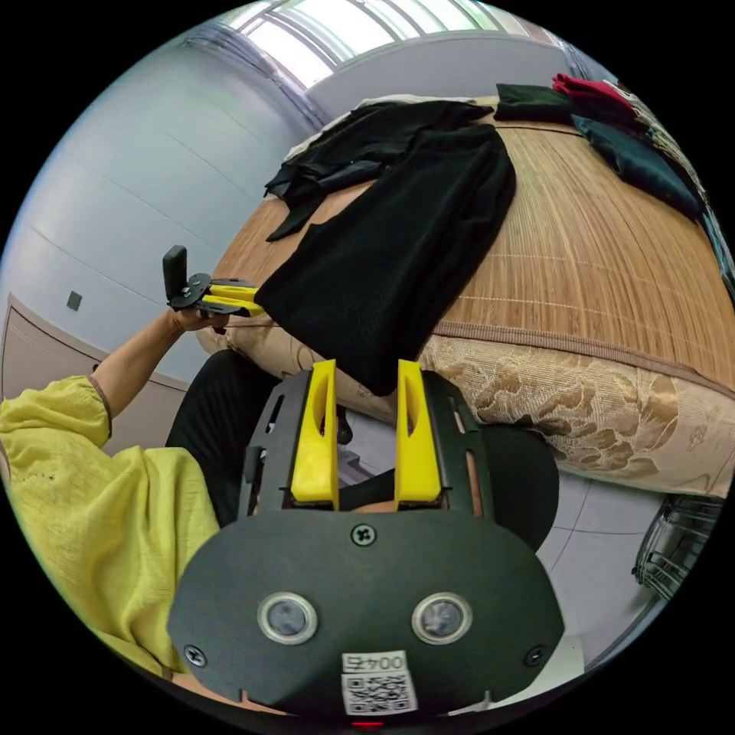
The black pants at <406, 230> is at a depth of 277 millimetres.
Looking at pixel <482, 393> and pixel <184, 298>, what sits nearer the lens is pixel <482, 393>.
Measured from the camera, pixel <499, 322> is 205 millimetres away.
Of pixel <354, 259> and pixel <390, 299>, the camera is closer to pixel <390, 299>.
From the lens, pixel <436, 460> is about 69 millimetres away.
